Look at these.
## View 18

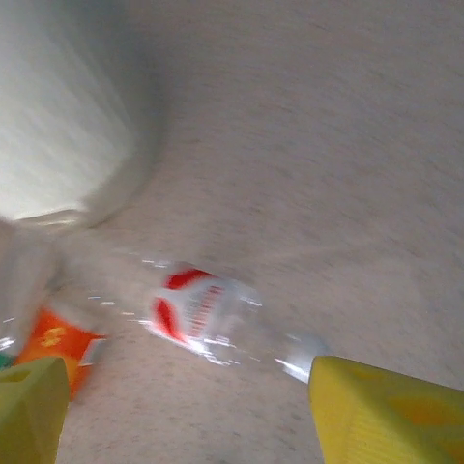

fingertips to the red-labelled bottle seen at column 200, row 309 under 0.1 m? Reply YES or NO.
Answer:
NO.
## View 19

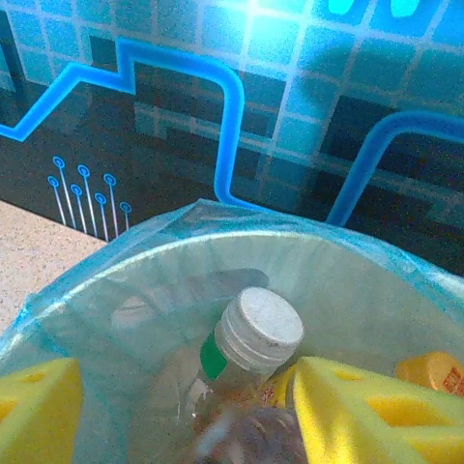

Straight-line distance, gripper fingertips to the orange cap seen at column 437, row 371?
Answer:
~0.137 m.
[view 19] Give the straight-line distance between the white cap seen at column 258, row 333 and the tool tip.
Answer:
~0.104 m.
